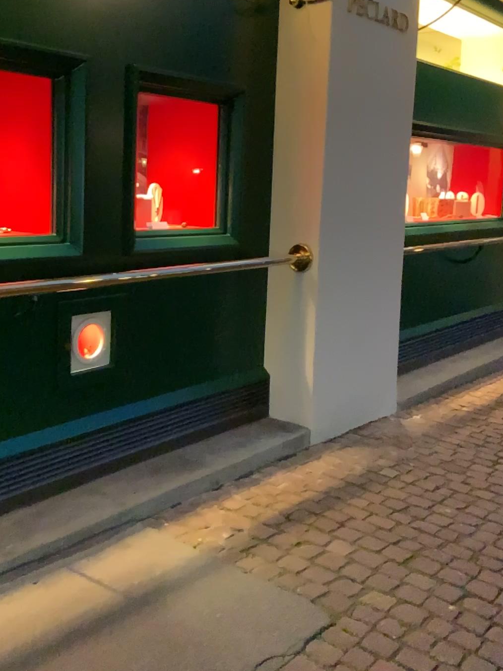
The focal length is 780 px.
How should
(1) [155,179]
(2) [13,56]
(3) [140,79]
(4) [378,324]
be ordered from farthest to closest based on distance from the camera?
(4) [378,324], (1) [155,179], (3) [140,79], (2) [13,56]

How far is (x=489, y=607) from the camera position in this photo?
2.73 metres

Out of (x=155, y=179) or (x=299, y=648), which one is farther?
(x=155, y=179)

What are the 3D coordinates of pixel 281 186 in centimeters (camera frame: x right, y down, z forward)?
(16, -79, 412)

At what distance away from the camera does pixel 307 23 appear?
3824 millimetres

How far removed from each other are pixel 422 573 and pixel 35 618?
53.4 inches

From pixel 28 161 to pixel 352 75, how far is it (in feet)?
6.19

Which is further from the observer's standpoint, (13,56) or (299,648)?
(13,56)

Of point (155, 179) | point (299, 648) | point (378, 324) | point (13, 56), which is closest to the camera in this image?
point (299, 648)

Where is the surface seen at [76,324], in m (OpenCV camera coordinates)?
(-0.71, -0.04, 3.17)

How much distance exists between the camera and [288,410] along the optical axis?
427 cm

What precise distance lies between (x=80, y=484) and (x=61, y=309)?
28.3 inches

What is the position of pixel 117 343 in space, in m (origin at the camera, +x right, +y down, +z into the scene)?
(-0.58, 0.03, 3.38)

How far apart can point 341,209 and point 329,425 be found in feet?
3.83

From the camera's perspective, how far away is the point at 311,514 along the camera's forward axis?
330 centimetres

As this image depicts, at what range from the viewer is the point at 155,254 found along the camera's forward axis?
353cm

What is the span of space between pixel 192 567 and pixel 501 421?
8.87 ft

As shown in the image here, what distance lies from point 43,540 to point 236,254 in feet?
5.78

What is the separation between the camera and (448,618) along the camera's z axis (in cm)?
264

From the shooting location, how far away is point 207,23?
353cm

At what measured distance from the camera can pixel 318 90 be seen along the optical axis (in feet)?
12.6

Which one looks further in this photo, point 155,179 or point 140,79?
point 155,179

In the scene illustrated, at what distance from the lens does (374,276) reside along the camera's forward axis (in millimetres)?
4602
